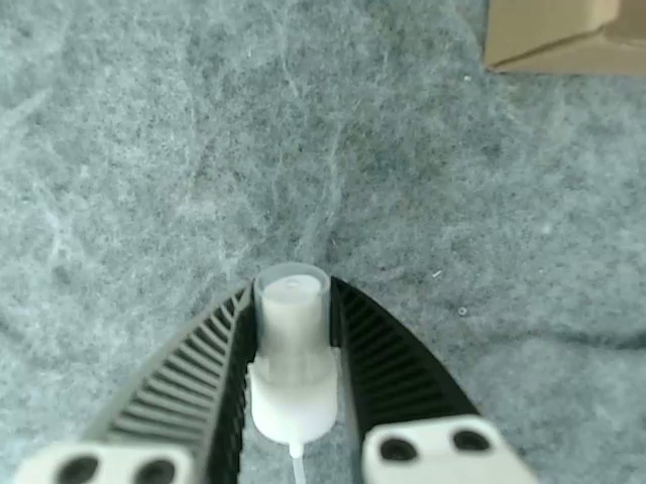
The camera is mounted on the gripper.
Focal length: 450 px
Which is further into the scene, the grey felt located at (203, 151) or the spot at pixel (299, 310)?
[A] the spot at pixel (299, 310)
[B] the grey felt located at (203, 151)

B

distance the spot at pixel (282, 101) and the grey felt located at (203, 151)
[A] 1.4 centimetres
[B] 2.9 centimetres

B

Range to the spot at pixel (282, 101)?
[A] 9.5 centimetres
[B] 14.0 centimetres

B

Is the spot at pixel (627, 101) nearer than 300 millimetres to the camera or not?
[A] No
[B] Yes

B

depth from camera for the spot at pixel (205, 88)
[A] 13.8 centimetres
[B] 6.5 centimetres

A

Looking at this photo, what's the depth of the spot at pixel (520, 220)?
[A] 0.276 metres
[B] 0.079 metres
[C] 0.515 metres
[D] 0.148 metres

D

